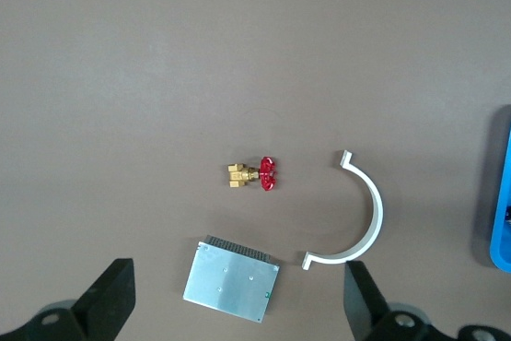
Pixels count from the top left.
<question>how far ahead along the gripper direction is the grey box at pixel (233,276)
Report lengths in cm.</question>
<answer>37.3 centimetres</answer>
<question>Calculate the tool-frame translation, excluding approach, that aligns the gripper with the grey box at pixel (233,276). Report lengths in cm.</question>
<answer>3.4 centimetres left; 17.5 centimetres down</answer>
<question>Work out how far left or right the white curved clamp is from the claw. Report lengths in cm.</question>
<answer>17.5 centimetres right</answer>
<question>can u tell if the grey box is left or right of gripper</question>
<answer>Left</answer>
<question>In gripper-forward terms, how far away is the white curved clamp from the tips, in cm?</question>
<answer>38.3 centimetres</answer>
